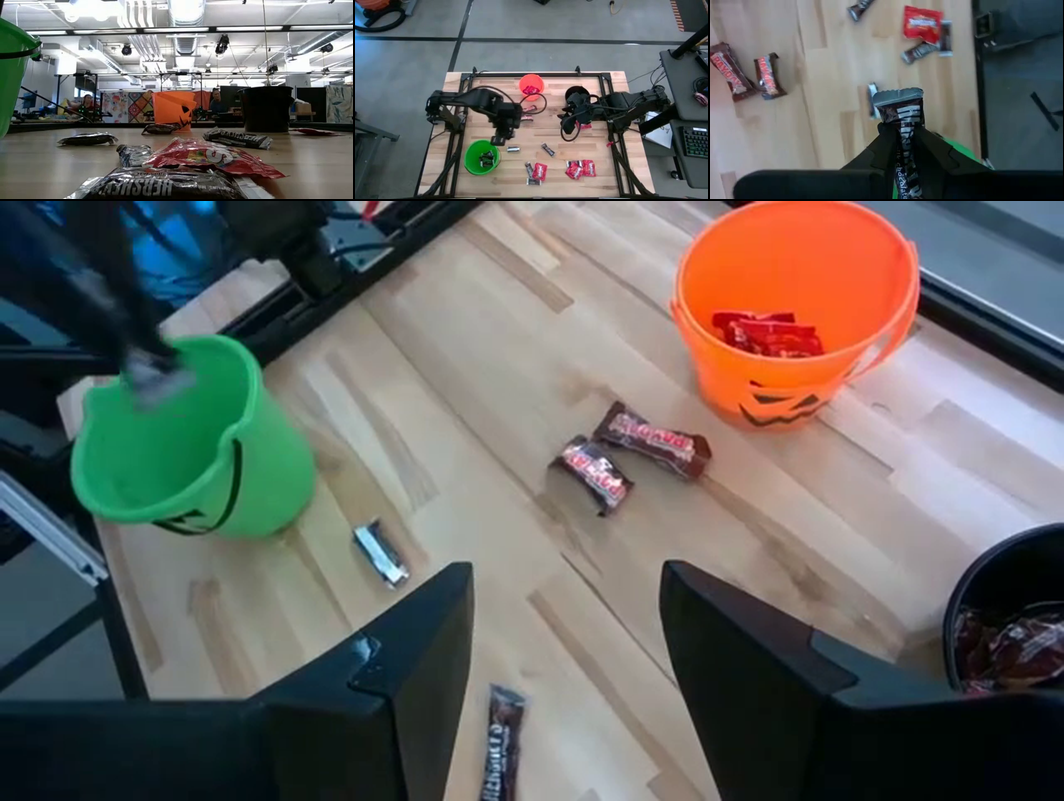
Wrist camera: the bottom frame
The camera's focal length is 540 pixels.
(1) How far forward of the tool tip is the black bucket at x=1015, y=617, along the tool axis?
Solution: Roughly 17 centimeters ahead of the tips.
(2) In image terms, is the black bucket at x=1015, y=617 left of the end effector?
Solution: nope
